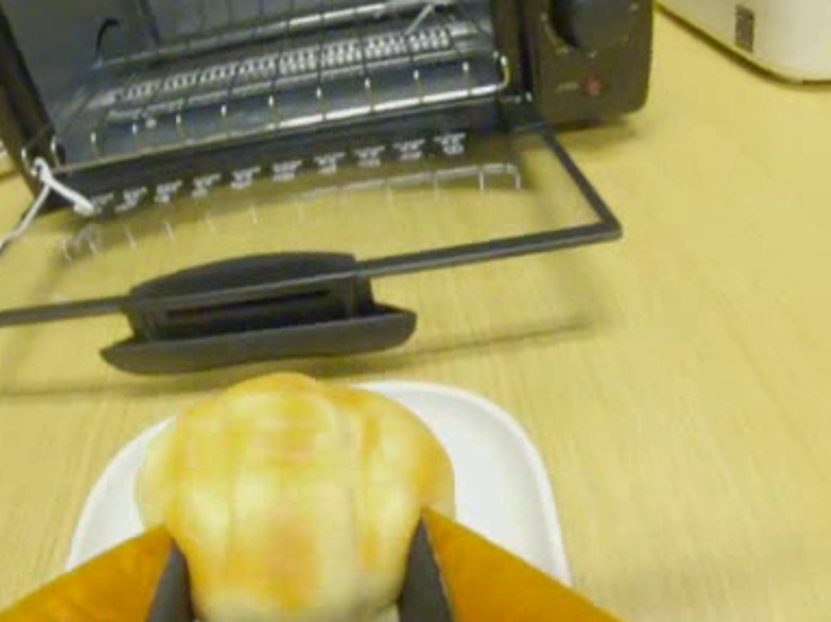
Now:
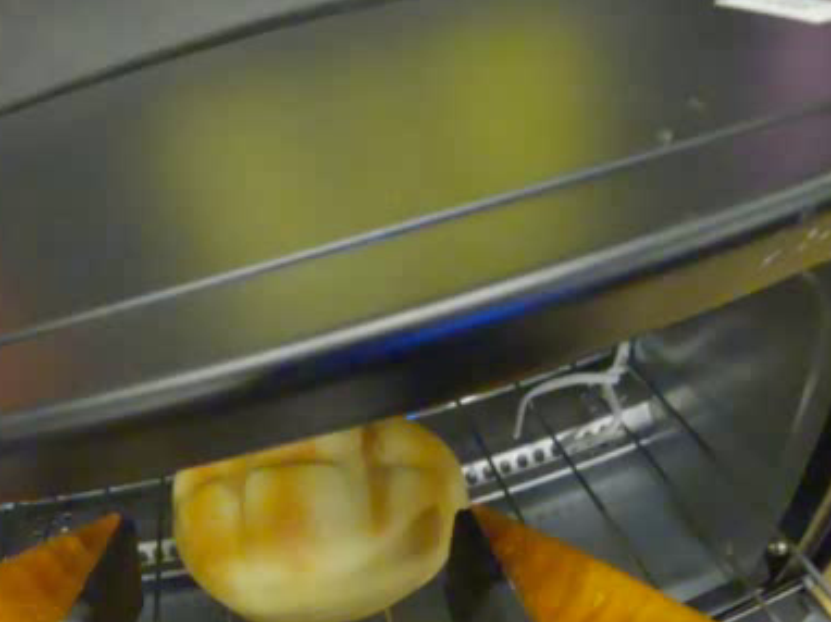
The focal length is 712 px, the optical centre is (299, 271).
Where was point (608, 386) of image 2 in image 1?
[444, 6]
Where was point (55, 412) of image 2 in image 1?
out of view
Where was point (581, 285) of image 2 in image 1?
out of view
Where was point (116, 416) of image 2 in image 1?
out of view
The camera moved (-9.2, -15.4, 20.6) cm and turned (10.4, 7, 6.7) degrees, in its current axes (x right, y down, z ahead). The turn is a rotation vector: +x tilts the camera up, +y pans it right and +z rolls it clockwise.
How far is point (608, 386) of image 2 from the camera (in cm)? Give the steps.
Match in image 1: (444, 6)
Lens distortion: too large to triangulate
Depth ≈ 23.8 cm
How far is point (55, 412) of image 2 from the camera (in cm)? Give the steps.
Match in image 1: out of view, so can't triangulate
Depth ≈ 7.1 cm
